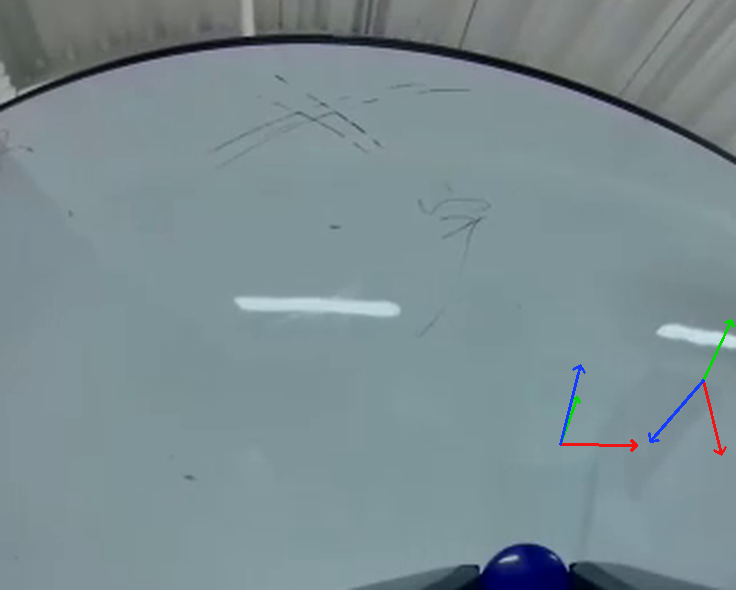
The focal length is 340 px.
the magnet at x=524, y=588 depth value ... 2.7 inches
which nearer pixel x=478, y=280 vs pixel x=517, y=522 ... pixel x=517, y=522
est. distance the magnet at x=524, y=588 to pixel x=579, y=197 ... 11.1 inches
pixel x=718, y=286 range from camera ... 8.2 inches
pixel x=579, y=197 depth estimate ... 9.9 inches
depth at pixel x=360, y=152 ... 10.9 inches
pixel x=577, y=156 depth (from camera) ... 11.0 inches
